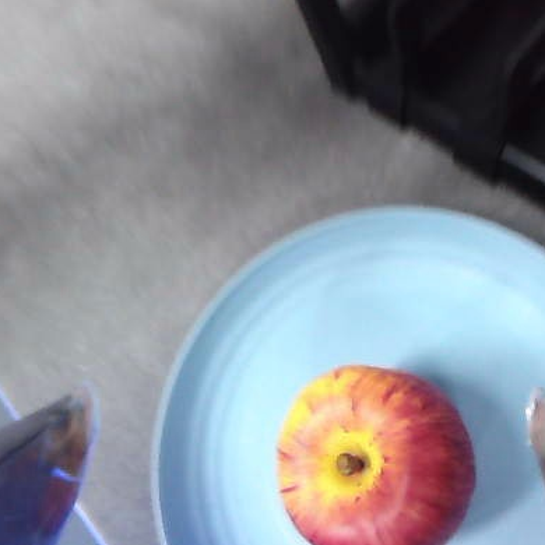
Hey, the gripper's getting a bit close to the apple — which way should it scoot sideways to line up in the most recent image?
Right.

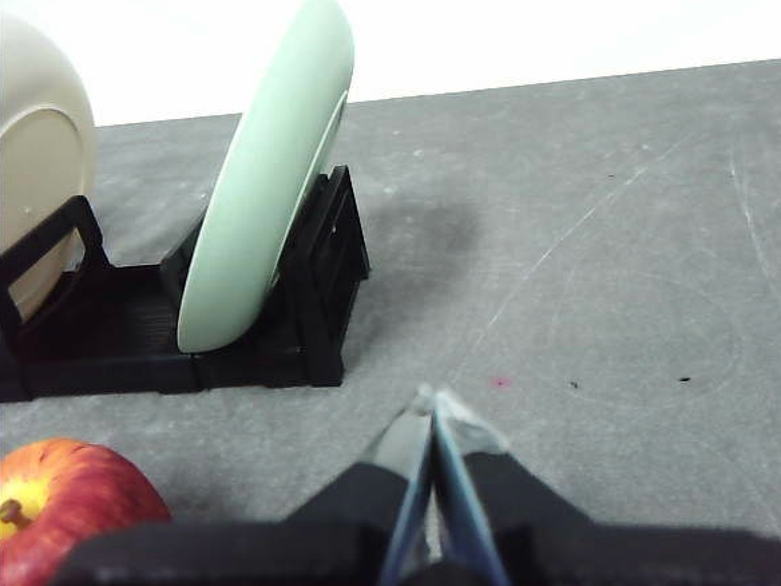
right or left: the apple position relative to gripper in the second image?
Left.

